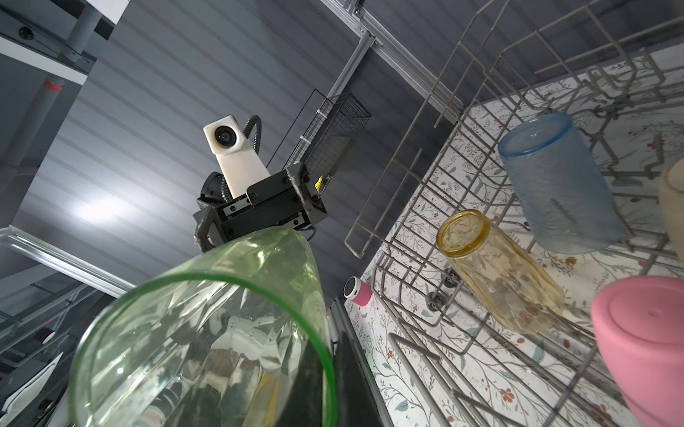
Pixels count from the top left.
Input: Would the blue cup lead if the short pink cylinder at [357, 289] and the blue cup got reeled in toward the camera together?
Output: yes
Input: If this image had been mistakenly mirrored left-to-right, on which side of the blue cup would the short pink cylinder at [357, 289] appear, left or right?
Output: right
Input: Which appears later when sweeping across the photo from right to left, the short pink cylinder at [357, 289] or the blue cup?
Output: the short pink cylinder
